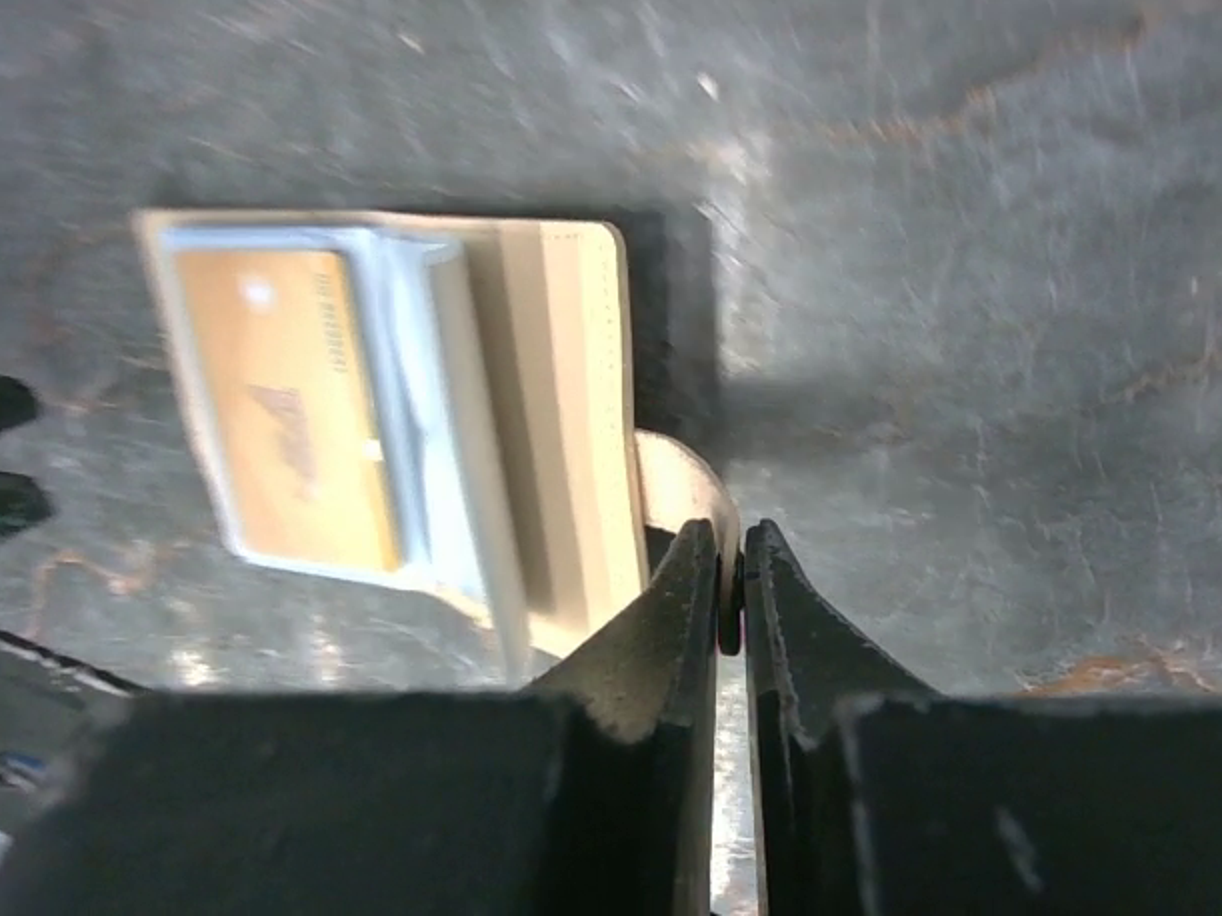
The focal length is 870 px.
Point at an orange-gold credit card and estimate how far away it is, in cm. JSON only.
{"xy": [271, 315], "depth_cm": 21.4}
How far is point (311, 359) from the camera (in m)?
0.213
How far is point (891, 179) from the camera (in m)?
0.161
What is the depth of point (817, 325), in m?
0.175
